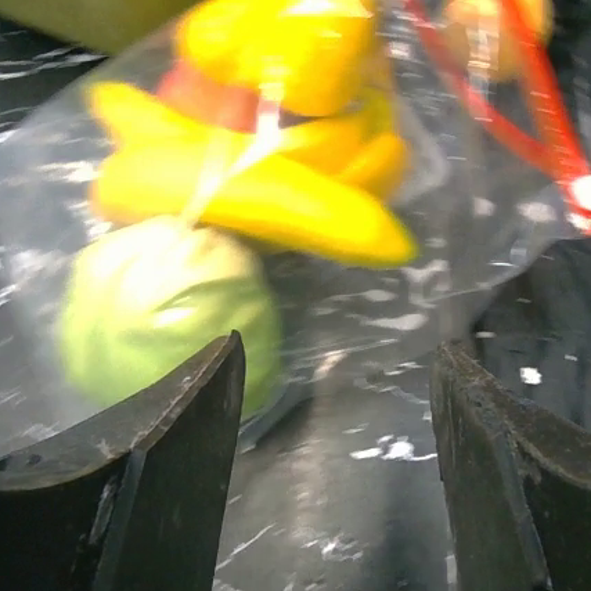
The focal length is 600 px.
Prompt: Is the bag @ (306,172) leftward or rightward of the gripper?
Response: left

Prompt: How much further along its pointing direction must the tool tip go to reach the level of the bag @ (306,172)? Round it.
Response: 11cm

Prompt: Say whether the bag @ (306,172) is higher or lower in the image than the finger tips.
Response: higher

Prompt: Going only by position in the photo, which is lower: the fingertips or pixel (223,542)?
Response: pixel (223,542)

